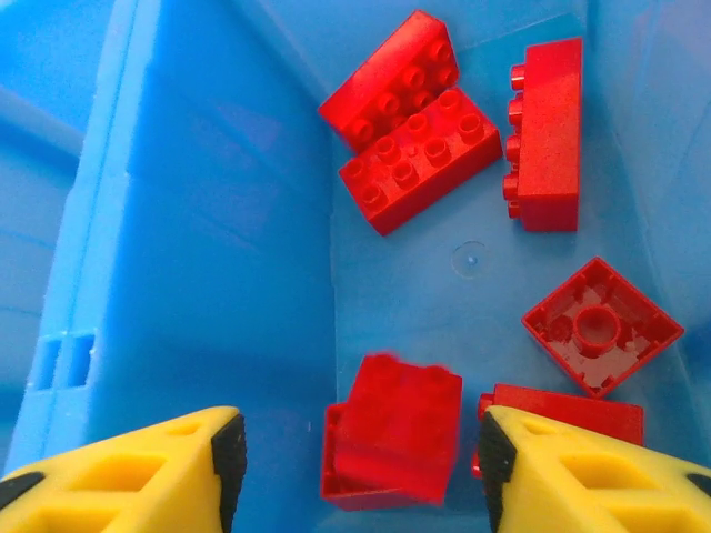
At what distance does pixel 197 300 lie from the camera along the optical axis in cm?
12.2

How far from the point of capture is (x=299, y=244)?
6.99 inches

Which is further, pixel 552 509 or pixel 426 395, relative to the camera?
pixel 426 395

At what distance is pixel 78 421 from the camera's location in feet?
0.288

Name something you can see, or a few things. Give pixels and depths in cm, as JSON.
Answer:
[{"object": "red brick", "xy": [390, 434], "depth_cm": 13.6}]

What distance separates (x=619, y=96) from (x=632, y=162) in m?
0.028

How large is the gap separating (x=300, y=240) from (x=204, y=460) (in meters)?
0.116

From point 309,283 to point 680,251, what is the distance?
0.131 m

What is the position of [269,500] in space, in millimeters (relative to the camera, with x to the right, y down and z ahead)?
(-28, 73, 132)

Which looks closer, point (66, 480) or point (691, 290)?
point (66, 480)

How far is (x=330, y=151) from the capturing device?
0.221 metres

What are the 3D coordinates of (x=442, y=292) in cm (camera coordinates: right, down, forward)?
(3.4, 1.2, 17.9)

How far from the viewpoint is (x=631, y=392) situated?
5.65 inches

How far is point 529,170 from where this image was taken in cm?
15.1

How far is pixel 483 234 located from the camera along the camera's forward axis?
0.589 ft

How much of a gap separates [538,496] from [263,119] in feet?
0.507

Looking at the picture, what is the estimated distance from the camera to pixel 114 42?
0.129 metres

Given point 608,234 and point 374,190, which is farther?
point 374,190
